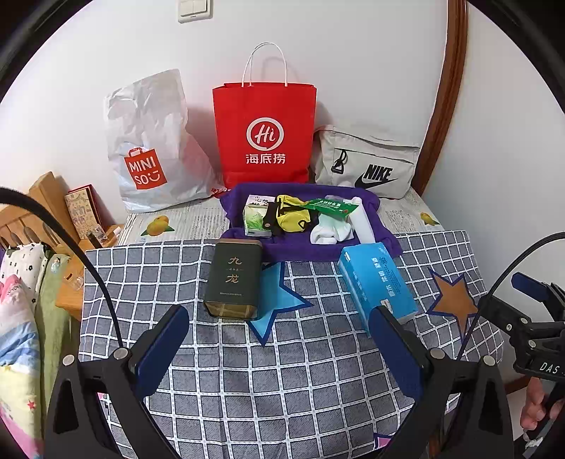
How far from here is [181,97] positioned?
1.095 feet

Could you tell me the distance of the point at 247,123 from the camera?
42.7 cm

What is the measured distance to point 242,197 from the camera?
1.651 ft

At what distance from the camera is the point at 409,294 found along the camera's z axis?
0.307 metres

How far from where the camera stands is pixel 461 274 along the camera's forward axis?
1.313 ft

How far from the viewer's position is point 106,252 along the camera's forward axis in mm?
364

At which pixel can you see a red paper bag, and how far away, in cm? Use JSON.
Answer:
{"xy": [264, 134], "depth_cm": 45.0}

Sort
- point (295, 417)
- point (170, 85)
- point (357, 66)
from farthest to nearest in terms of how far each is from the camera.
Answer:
point (357, 66), point (170, 85), point (295, 417)

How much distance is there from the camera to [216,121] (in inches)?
16.52

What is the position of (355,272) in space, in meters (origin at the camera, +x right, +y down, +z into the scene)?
(0.126, 0.045, 0.340)

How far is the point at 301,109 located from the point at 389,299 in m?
0.417

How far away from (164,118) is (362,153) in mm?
471

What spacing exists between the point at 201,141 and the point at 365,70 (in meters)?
0.537

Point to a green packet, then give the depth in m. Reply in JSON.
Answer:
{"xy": [328, 206], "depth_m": 0.440}

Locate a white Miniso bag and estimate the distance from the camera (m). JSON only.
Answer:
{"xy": [152, 148], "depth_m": 0.351}

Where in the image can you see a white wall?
(352,52)

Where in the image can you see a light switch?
(194, 9)

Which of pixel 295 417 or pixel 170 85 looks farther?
pixel 170 85

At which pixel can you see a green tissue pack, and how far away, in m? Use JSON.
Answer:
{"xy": [256, 216], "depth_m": 0.434}

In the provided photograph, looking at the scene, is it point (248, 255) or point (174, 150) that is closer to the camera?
point (248, 255)

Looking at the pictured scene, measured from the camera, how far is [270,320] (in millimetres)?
331

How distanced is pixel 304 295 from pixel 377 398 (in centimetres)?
21.8

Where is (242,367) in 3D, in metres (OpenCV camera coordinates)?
(-0.053, 0.177, 0.277)
